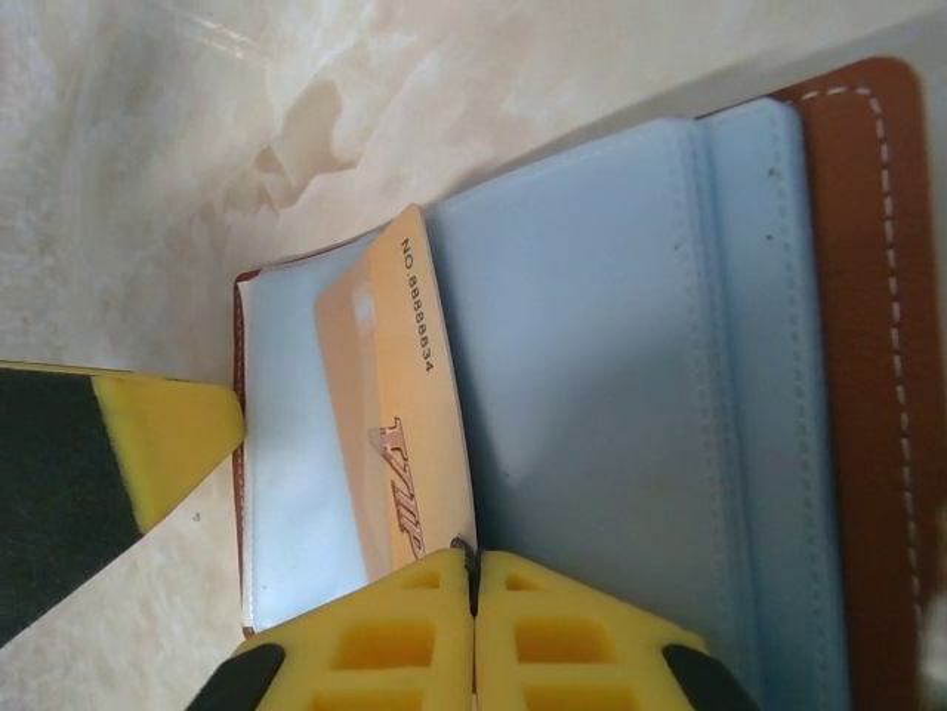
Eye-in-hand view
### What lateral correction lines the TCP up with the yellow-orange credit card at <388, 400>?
For the yellow-orange credit card at <388, 400>: 1.8 centimetres to the left.

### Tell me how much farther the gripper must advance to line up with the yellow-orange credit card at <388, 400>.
That'd be 3.5 centimetres.

